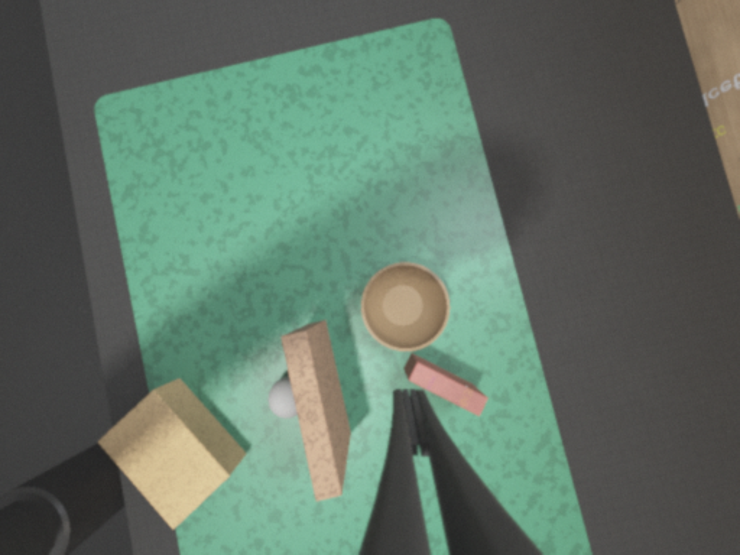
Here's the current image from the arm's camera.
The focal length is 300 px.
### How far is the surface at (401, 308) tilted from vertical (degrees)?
90°

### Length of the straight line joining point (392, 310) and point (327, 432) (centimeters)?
14 cm

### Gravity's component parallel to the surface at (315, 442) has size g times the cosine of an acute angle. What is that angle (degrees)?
90°

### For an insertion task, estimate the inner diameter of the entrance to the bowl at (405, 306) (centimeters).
8 cm

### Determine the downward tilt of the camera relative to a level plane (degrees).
87°

